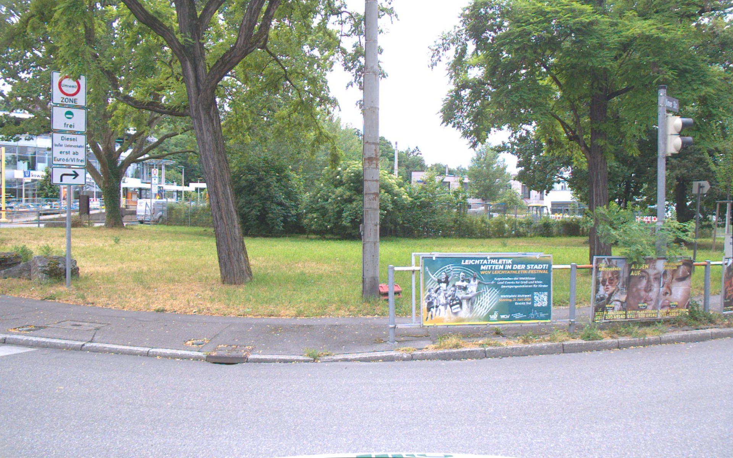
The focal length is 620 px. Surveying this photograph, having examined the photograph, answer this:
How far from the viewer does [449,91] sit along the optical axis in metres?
16.0

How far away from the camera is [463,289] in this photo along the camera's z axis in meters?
8.33

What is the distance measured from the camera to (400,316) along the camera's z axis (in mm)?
10004

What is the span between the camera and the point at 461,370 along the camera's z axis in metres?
7.27

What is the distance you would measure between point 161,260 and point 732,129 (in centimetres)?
2242

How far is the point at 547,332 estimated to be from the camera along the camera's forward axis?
8.77 metres

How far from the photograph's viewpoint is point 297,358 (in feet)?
25.3

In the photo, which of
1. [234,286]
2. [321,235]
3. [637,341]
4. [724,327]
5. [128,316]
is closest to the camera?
[637,341]

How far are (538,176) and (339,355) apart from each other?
2178cm

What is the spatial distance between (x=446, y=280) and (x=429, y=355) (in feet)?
3.47

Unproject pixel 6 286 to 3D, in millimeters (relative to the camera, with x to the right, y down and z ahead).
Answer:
(-7387, 1183, 12445)

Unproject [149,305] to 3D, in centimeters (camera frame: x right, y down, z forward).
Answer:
(-385, 131, 1062)

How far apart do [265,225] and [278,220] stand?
1116 millimetres

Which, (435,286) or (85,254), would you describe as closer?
(435,286)

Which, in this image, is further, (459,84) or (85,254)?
(85,254)

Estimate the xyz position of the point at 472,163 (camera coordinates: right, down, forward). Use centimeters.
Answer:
(1260, -748, 7777)

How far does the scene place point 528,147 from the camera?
98.8 ft

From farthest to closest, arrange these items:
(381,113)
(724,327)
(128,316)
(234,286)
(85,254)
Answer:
(85,254) → (234,286) → (381,113) → (128,316) → (724,327)

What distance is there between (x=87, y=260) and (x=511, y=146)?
876 inches

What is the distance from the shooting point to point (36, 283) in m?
12.1

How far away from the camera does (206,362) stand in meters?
7.63

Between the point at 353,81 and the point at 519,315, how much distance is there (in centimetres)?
832

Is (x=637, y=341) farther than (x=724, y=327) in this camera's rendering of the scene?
No
